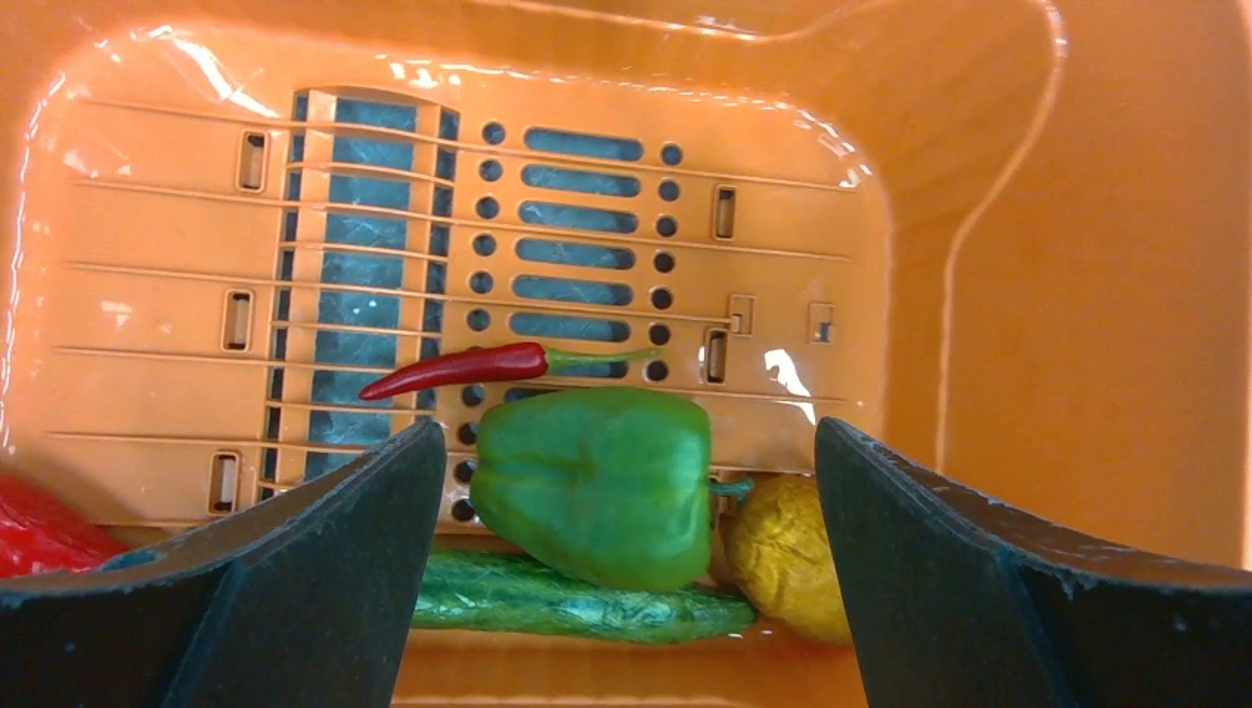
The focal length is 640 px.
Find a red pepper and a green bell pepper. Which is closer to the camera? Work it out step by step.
Red pepper: at (510, 362), depth ≈ 25.3 cm
Green bell pepper: at (592, 487), depth ≈ 20.9 cm
Depths: 20.9 < 25.3
Answer: green bell pepper
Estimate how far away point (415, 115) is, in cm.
26.2
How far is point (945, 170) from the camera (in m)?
0.25
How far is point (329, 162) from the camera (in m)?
0.25
